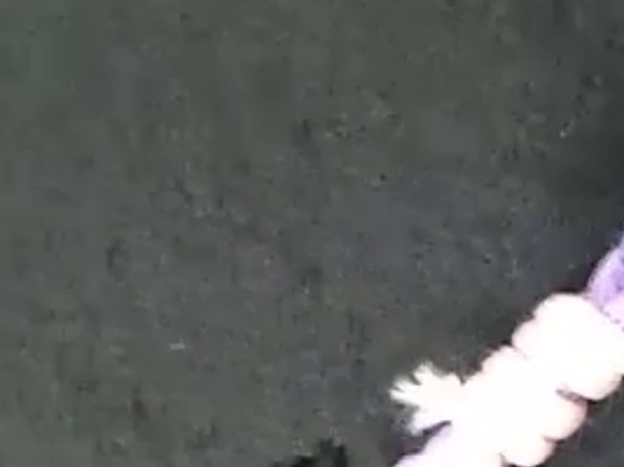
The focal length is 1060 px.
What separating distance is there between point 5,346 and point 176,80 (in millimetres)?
60

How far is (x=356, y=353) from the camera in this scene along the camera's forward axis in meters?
0.168

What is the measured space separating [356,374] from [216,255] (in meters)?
0.030

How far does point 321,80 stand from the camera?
0.528ft

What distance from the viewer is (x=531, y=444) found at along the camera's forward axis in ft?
0.524

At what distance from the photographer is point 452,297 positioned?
16.1 cm

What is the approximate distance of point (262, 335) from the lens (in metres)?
0.174

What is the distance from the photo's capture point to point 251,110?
16.6cm

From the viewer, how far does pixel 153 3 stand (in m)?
0.168

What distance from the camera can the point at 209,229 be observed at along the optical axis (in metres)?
0.174

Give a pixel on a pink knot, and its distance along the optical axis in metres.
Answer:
(524, 391), 0.157 metres

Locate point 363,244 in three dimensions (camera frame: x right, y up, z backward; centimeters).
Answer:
(0.8, -0.2, -16.4)

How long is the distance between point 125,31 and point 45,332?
0.179 ft

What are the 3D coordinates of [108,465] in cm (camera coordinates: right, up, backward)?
(-3.6, -4.2, -19.2)
